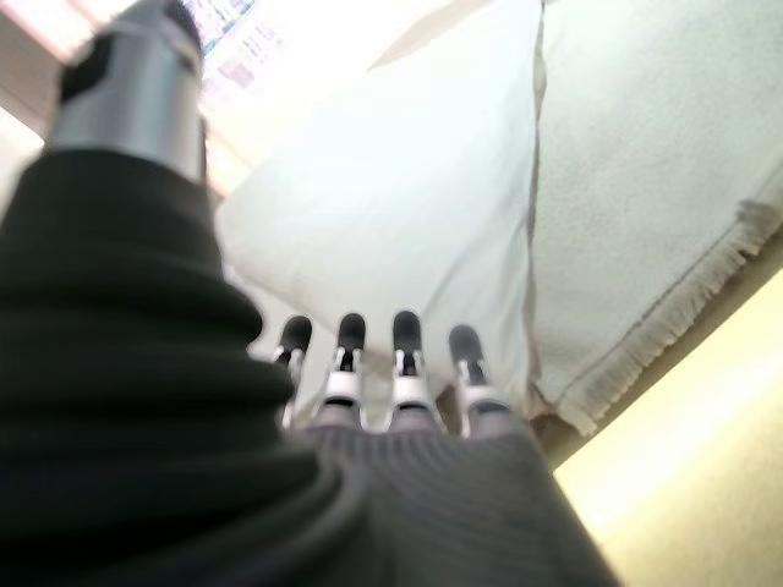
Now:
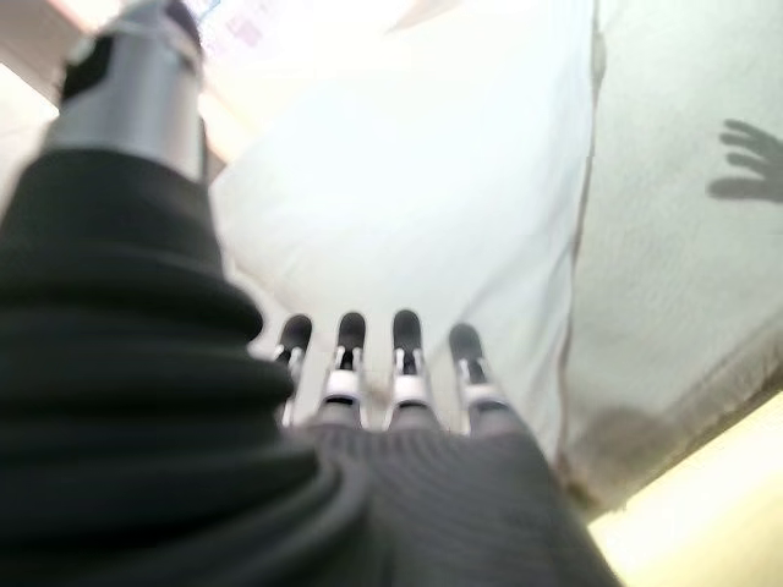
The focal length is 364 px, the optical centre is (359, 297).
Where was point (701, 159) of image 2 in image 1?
[625, 148]
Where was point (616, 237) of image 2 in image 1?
[563, 215]
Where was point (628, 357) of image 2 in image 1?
[581, 308]
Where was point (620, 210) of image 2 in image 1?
[565, 194]
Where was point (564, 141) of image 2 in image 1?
[516, 142]
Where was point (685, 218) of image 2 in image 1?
[616, 195]
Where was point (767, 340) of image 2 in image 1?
[691, 283]
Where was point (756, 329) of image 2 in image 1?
[680, 275]
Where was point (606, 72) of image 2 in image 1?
[546, 88]
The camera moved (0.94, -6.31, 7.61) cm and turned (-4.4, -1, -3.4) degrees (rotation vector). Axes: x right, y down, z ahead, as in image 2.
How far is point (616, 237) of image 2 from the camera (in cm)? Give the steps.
Same point in image 1: (563, 215)
Lens distortion: small
With the camera's turn undone = (563, 215) rotated by (4.4, 1, 3.4) degrees = (581, 197)
Shift in y = 197 − 237 = -40 px
Pixels from centre = 197 − 297 = -100 px
Depth = (focal length × move down − pixels from centre × move ahead) ÷ shift = (364 × (-6.31) − (-100) × 7.61) ÷ (-40) = (-2296.84 − (-761)) ÷ (-40) = -1535.84 ÷ (-40) = 38.4 cm
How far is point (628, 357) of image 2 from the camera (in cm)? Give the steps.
Same point in image 1: (581, 308)
Lens distortion: small
With the camera's turn undone = (581, 308) rotated by (4.4, 1, 3.4) degrees = (589, 293)
Shift in y = 293 − 357 = -64 px
Pixels from centre = 293 − 297 = -4 px
Depth = (focal length × move down − pixels from centre × move ahead) ÷ shift = (364 × (-6.31) − (-4) × 7.61) ÷ (-64) = (-2296.84 − (-30.44)) ÷ (-64) = -2266.4 ÷ (-64) = 35.4 cm
